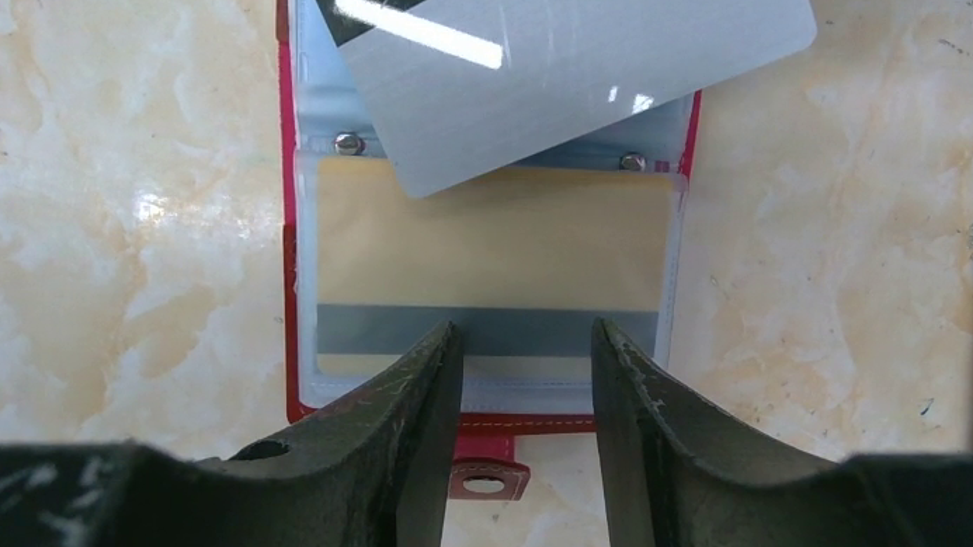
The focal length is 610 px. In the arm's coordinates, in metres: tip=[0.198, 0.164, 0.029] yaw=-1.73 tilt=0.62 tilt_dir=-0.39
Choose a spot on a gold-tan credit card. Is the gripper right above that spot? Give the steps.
Gold-tan credit card: at (494, 230)
Spot straight below the gripper: (524, 328)
Gap right in the image: about -0.007 m
Gap up in the image: about 0.024 m
Image right, in the arm's axes = (cos(yaw), sin(yaw)) = (cos(-1.73), sin(-1.73)) = (-0.159, -0.987)
Image up, in the arm's axes = (-sin(yaw), cos(yaw)) = (0.987, -0.159)
Move = gap right * image right + gap up * image up = -0.007 * (-0.159, -0.987) + 0.024 * (0.987, -0.159) = (0.025, 0.003) m
Target = tip + move = (0.198, 0.164) + (0.025, 0.003) = (0.223, 0.167) m
Distance to move = sqrt(0.025^2 + 0.003^2) = 0.025 m
Lined up (within 0.02 m)? 0.025 >= 0.02, so no
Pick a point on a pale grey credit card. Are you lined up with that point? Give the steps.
Pale grey credit card: at (565, 37)
Spot straight below the gripper: (524, 328)
Gap right in the image: about 0.004 m
Gap up in the image: about 0.066 m
Image right, in the arm's axes = (cos(yaw), sin(yaw)) = (cos(-1.73), sin(-1.73)) = (-0.159, -0.987)
Image up, in the arm's axes = (-sin(yaw), cos(yaw)) = (0.987, -0.159)
Move = gap right * image right + gap up * image up = 0.004 * (-0.159, -0.987) + 0.066 * (0.987, -0.159) = (0.065, -0.014) m
Target = tip + move = (0.198, 0.164) + (0.065, -0.014) = (0.263, 0.150) m
Distance to move = sqrt(0.065^2 + (-0.014)^2) = 0.066 m
Lined up (within 0.02 m)? 0.066 >= 0.02, so no
